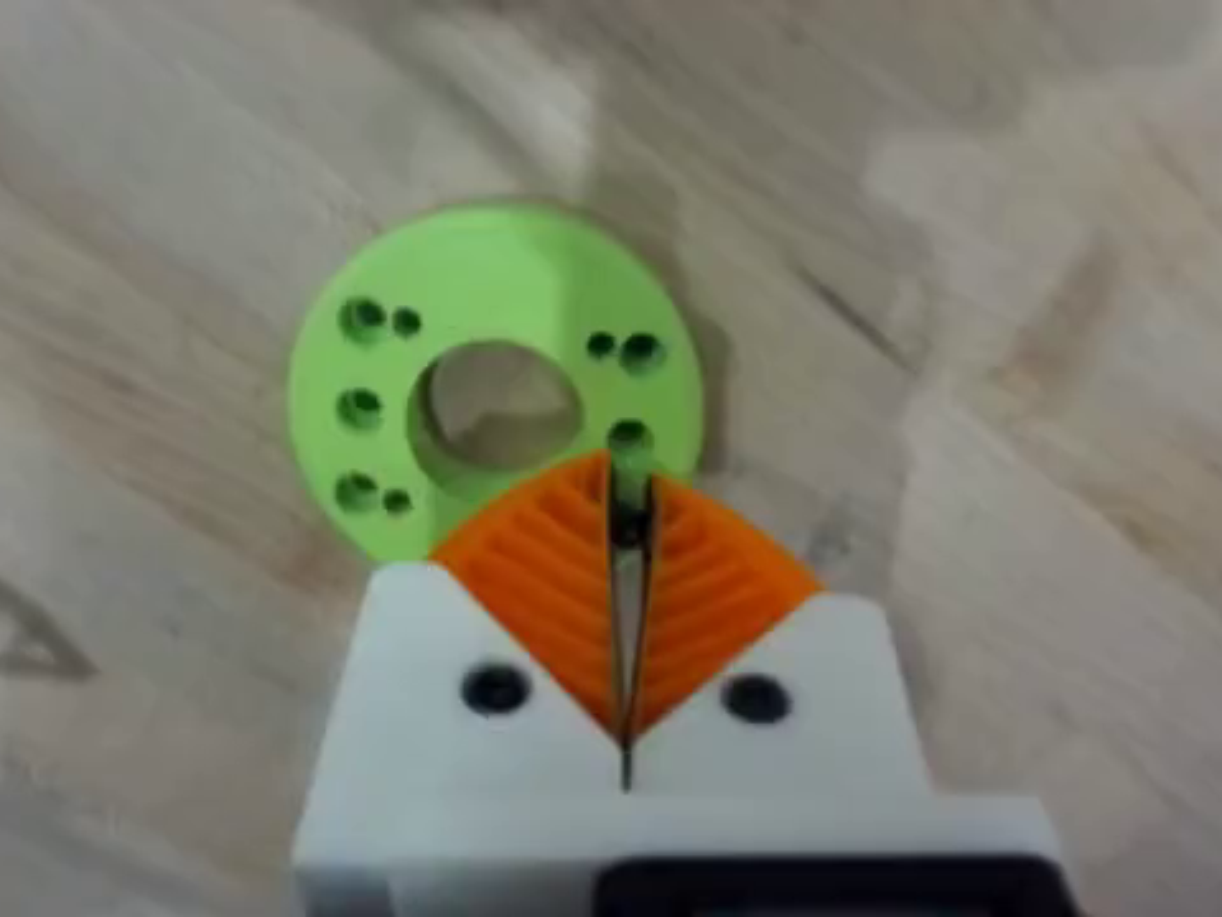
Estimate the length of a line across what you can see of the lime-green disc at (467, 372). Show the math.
Physical span: about 9.0 cm
Endpoints: (291, 428), (675, 308)
Span in pixels = sqrt((675 - 291)^2 + (428 - 308)^2) = 402 px
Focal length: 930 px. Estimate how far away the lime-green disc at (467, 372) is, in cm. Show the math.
Distance from the camera = focal length * physical span / span in pixels = 930 * 9.0 / 402 = 20.8 cm
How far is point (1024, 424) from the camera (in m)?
0.223
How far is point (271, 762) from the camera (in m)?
0.253
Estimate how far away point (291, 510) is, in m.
0.229
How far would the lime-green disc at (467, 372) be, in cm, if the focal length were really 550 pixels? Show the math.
Distance from the camera = focal length * physical span / span in pixels = 550 * 9.0 / 402 = 12.3 cm
